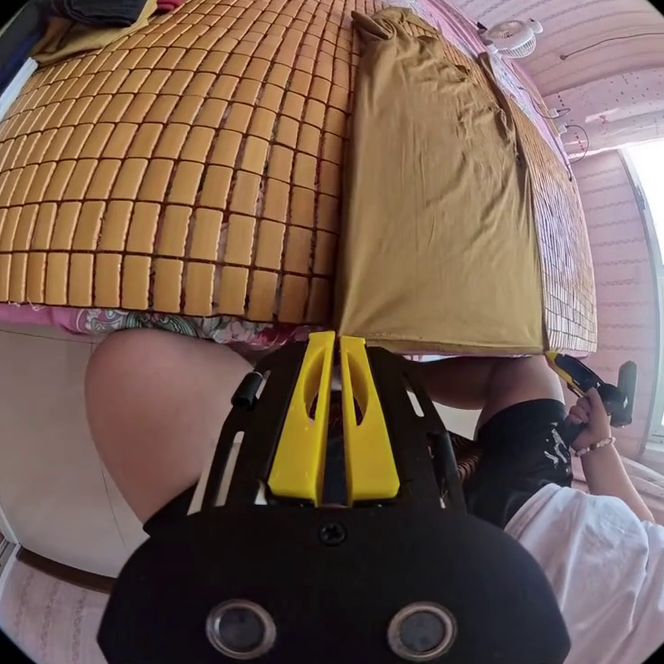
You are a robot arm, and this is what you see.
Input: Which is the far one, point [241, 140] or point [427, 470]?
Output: point [241, 140]
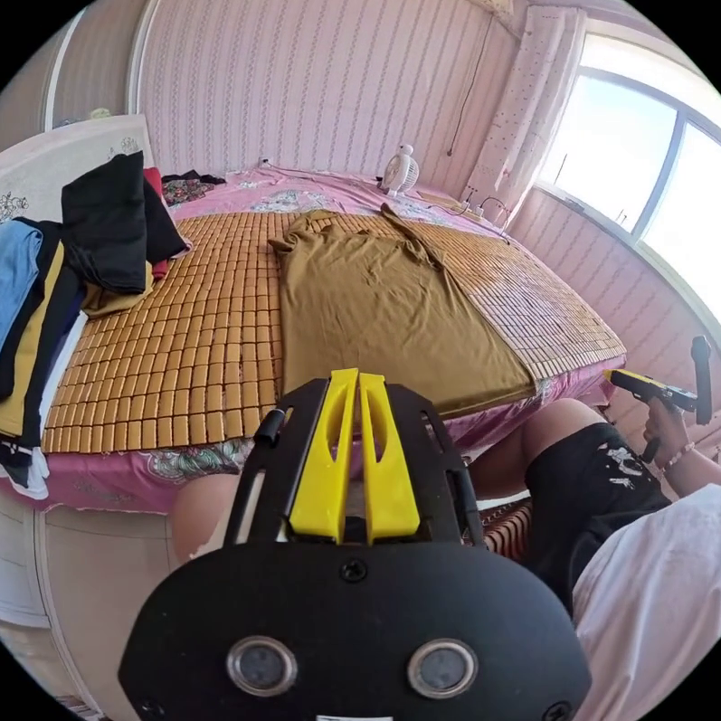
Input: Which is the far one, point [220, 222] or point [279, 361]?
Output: point [220, 222]
